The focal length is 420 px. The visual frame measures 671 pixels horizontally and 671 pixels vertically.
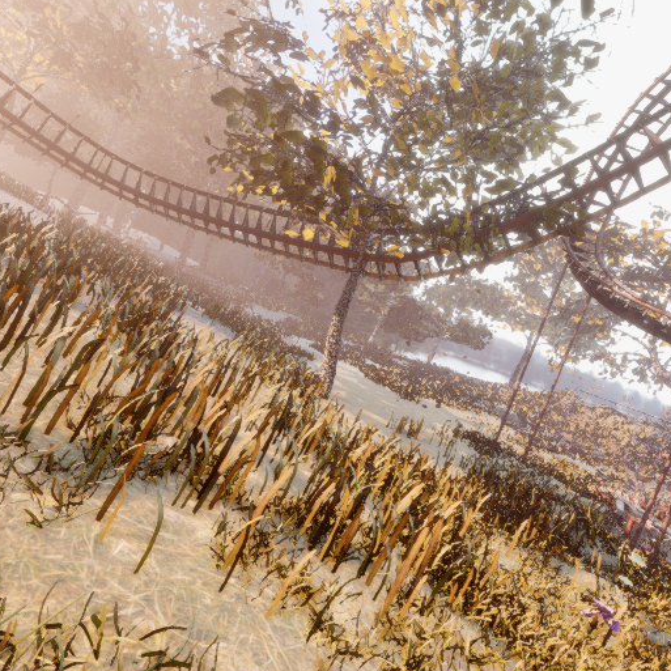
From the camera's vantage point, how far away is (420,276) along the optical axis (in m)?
18.6

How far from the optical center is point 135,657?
9.47 ft

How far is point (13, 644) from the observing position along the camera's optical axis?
2.42 metres

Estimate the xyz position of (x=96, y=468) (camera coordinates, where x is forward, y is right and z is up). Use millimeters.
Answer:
(4293, -2497, -1384)

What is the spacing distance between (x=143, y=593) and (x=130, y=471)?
1.02 m

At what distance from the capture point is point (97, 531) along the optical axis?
3.79 m

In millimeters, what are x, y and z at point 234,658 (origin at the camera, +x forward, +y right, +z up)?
(3355, -810, -2576)

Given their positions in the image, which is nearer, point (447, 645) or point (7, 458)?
point (7, 458)

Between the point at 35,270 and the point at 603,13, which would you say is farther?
the point at 603,13

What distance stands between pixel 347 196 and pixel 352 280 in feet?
17.8

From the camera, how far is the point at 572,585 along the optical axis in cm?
1059

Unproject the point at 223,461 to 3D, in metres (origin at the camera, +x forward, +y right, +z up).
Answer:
(5.32, -1.44, -1.60)

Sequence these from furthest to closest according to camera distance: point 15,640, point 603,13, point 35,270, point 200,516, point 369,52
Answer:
1. point 369,52
2. point 603,13
3. point 35,270
4. point 200,516
5. point 15,640

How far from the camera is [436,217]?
15.2m

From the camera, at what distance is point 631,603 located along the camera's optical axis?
426 inches

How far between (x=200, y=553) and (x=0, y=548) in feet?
5.97

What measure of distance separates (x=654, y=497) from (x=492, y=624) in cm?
1440

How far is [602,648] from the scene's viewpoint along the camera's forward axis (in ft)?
29.6

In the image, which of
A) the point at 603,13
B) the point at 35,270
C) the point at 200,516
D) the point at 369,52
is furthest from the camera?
the point at 369,52

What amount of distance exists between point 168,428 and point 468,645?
5.15 m

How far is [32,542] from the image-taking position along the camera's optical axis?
327cm

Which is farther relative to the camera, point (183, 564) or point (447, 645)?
point (447, 645)

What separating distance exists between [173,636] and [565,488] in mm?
24908
